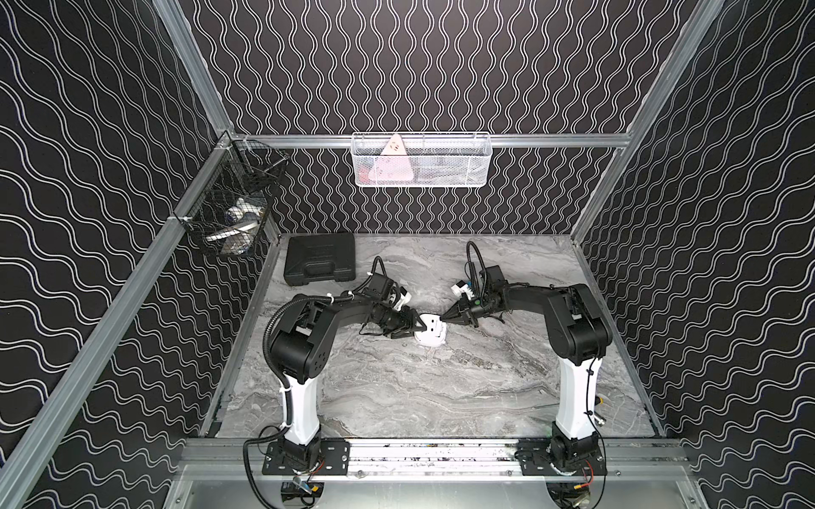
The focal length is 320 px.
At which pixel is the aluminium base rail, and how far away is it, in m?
(369, 457), 0.772 m
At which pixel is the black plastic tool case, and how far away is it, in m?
(308, 258), 1.092 m
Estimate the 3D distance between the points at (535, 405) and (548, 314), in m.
0.376
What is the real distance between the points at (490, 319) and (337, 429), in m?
0.545
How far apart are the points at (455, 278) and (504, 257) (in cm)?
21.5
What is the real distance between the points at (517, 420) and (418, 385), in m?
0.270
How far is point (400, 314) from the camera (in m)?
0.891
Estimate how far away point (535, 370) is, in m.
0.902
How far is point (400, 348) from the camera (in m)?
0.942
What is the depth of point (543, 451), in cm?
76.3
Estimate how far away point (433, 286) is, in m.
1.088
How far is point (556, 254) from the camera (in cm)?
117.8
